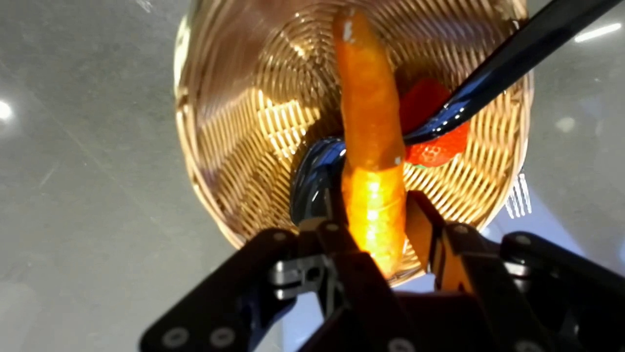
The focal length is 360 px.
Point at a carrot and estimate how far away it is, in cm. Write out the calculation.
Position in the image: (374, 191)
Edge pixels: (346, 143), (402, 140)
Size in pixels = sqrt((402 - 346)^2 + (143 - 140)^2) = 56 px
True size ≈ 2.4 cm
Distance = focal length * true size / size in pixels = 360 * 2.4 / 56 = 15.4 cm
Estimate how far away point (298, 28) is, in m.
0.177
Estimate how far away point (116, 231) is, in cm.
37.7
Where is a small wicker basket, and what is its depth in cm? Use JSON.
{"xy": [257, 88], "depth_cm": 18.7}
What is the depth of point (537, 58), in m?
0.139
